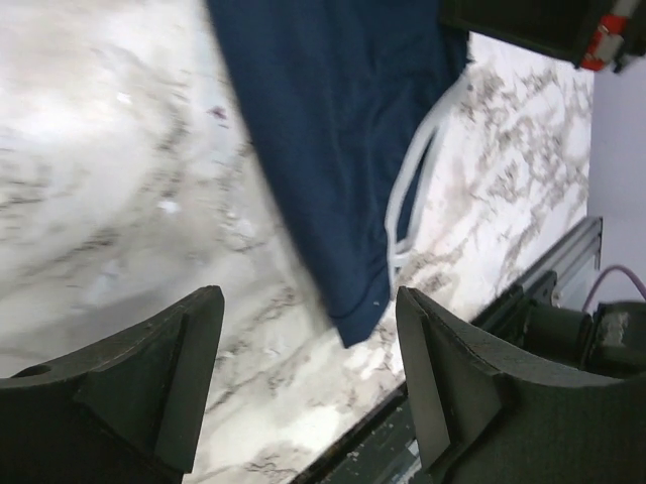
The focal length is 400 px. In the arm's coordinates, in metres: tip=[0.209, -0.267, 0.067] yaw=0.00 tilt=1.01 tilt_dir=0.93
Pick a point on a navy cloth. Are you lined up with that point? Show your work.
Navy cloth: pixel (337, 80)
Where the gripper would land, going straight down: (231, 275)
Gap right in the picture ~ 0.060 m
Gap up in the picture ~ 0.099 m
Picture right, in the arm's axes = (cos(yaw), sin(yaw)) = (cos(0.00), sin(0.00)) = (1.000, 0.000)
Picture up, in the arm's axes = (-sin(yaw), cos(yaw)) = (0.000, 1.000)
Move = gap right * picture right + gap up * picture up = 0.060 * (1.000, 0.000) + 0.099 * (0.000, 1.000) = (0.060, 0.099) m
New position = tip + move = (0.209, -0.267) + (0.060, 0.099) = (0.269, -0.168) m
Length of the move = sqrt(0.060**2 + 0.099**2) = 0.116 m
Lined up (within 0.02 m)? 0.116 >= 0.02, so no
